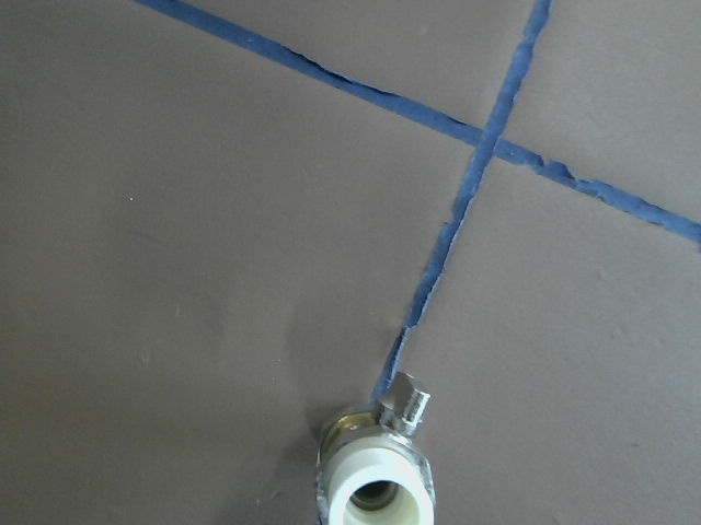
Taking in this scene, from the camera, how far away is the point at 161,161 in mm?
265

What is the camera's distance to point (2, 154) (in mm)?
262

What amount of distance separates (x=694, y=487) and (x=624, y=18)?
254mm

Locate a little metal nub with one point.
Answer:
[406, 403]

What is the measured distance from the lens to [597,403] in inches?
10.38

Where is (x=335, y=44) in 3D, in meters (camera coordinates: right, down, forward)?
(-0.008, -0.118, 0.272)

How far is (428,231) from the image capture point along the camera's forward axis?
26.7 cm

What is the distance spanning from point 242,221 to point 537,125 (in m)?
0.165

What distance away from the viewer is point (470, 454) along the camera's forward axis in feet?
0.853

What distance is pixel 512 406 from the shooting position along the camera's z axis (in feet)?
0.860

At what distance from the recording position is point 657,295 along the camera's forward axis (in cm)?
26.8

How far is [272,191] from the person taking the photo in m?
0.266

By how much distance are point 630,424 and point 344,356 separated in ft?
0.501

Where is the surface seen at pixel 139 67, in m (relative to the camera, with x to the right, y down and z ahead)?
(-0.111, -0.104, 0.268)

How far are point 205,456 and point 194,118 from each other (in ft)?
0.572
